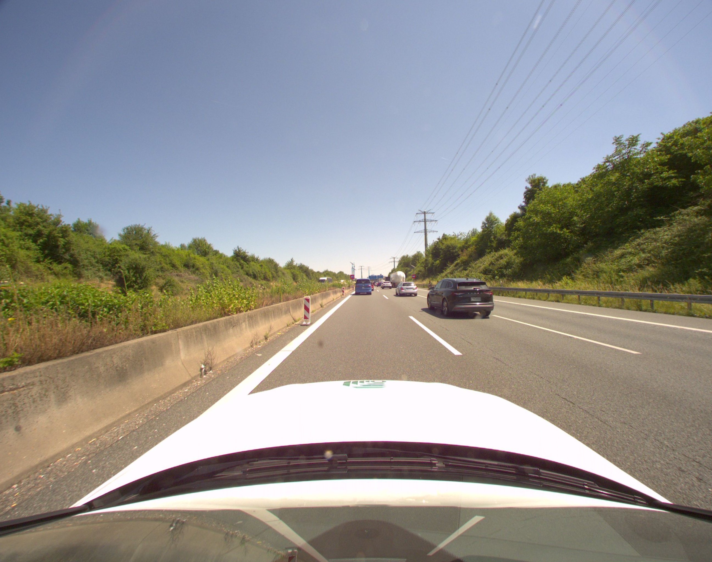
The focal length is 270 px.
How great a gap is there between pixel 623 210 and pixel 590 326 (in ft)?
71.5

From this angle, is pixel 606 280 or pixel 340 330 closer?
pixel 340 330

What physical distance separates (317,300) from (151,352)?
479 inches

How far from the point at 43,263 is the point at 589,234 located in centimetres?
4894

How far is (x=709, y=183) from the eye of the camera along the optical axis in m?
13.4

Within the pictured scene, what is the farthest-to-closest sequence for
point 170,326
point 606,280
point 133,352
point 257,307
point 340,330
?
point 606,280
point 340,330
point 257,307
point 170,326
point 133,352

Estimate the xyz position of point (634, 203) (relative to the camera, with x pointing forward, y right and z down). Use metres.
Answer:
(20.65, 21.24, -5.81)

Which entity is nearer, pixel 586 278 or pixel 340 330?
pixel 340 330

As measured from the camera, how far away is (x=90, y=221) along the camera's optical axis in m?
36.1

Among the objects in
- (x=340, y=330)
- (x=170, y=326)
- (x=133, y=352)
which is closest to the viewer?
(x=133, y=352)

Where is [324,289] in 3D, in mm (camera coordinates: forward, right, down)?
(18908, -2587, 712)

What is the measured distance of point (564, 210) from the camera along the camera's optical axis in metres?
25.5

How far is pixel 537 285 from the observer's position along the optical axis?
2306cm

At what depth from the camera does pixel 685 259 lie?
14.2 metres

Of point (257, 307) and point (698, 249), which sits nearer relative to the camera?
point (257, 307)

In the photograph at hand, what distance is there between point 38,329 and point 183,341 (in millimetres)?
1699

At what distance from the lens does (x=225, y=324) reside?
18.2ft

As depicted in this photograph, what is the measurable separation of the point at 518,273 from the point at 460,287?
23.2 m

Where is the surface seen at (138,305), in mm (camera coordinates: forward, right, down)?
(4243, -3550, 402)

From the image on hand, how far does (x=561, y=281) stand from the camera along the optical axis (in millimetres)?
17825

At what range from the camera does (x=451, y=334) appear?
7371 mm

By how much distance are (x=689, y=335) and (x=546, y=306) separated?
24.2 feet

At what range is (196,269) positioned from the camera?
4315cm
